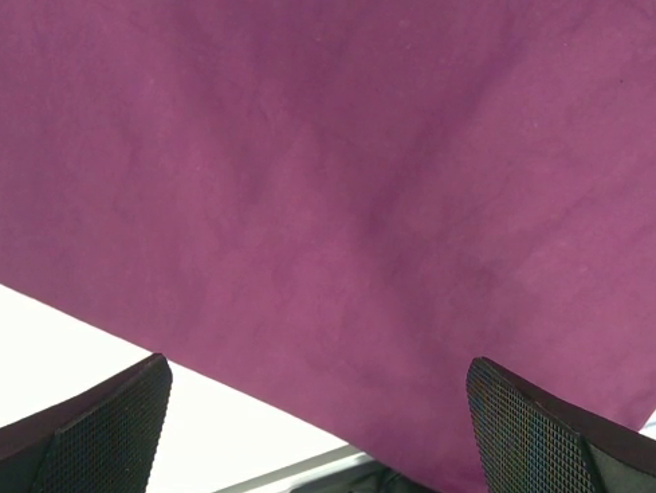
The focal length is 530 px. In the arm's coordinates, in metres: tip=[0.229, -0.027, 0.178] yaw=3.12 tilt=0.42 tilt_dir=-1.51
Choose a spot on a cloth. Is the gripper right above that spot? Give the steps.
Cloth: at (326, 184)
Where the gripper would land: (331, 201)
Offset right in the picture: about -0.003 m
Offset up in the picture: about 0.010 m
Picture right, in the arm's axes = (cos(yaw), sin(yaw)) = (cos(3.12), sin(3.12)) = (-1.000, 0.022)
Picture up, in the arm's axes = (-sin(yaw), cos(yaw)) = (-0.022, -1.000)
Move = offset right * picture right + offset up * picture up = -0.003 * (-1.000, 0.022) + 0.010 * (-0.022, -1.000) = (0.003, -0.010) m
New position = tip + move = (0.229, -0.027) + (0.003, -0.010) = (0.232, -0.037) m
Length of the move = sqrt(0.003^2 + (-0.010)^2) = 0.010 m
Lined up (within 0.02 m)? 0.010 < 0.02, so yes
